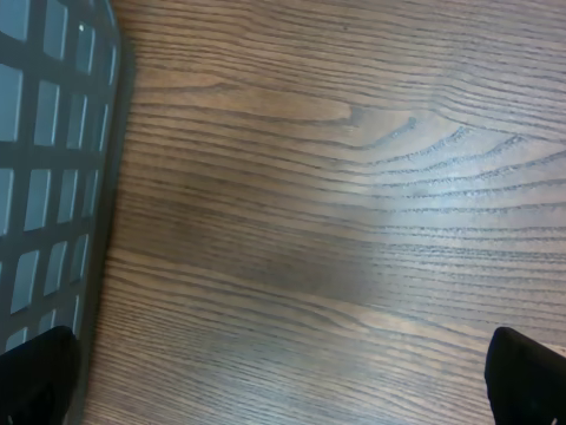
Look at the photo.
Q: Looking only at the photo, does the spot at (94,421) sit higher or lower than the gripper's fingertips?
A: lower
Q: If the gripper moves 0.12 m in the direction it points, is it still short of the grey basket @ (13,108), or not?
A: no
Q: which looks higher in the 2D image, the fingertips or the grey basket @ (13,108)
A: the grey basket @ (13,108)
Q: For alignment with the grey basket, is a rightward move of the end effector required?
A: no
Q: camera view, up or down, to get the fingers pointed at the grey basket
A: up
